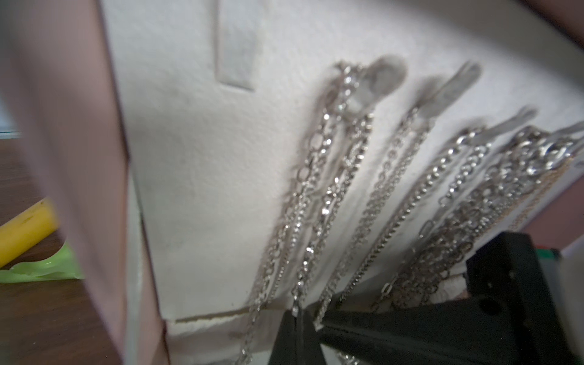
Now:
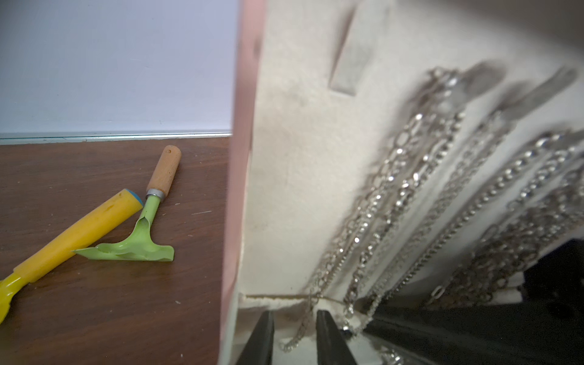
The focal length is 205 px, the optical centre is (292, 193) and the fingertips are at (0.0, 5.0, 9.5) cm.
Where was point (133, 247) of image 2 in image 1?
[64, 264]
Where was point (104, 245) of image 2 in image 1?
[23, 265]
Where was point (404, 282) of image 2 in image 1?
[354, 283]
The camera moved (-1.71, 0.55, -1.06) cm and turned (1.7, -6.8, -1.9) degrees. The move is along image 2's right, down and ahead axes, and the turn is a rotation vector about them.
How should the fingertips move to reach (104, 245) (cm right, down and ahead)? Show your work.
Same point in image 1: (23, 265)
Lens distortion: small
With the camera's turn undone = (23, 265) rotated by (-1.7, 6.8, 1.9) degrees = (77, 254)
Disparity in x = 77 - 104 = -27 px
Pixels from centre = 77 - 292 = -215 px
Depth = (focal length × move right - pixels from centre × move ahead) / disparity = (205 × (-1.71) - (-215) × (-1.06)) / (-27) = (-350.55 - 227.9) / (-27) = -578.45 / (-27) = 21.4 cm
Right of the camera ≈ -19.7 cm
Down from the camera ≈ 5.0 cm
From the fingertips = (right, down, depth) - fingertips = (-19.7, 5.0, 21.4) - (0.0, 5.0, 9.5) = (-19.7, 0.0, 11.9) cm
Would the fingertips close on that exact spot? no
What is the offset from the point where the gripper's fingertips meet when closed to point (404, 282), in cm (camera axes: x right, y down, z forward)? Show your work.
Same point in image 1: (354, 283)
Lens distortion: small
With the camera's turn undone = (354, 283) rotated by (-1.7, 6.8, 1.9) degrees = (379, 297)
Disparity in x = 379 - 404 = -25 px
Pixels from centre = 379 - 292 = 87 px
Depth = (focal length × move right - pixels from centre × move ahead) / disparity = (205 × (-1.71) - 87 × (-1.06)) / (-25) = (-350.55 - (-92.22)) / (-25) = -258.33 / (-25) = 10.3 cm
Right of the camera ≈ 5.6 cm
Down from the camera ≈ 4.2 cm
From the fingertips = (right, down, depth) - fingertips = (5.6, 4.2, 10.3) - (0.0, 5.0, 9.5) = (5.6, -0.8, 0.8) cm
Would the fingertips close on that exact spot? no
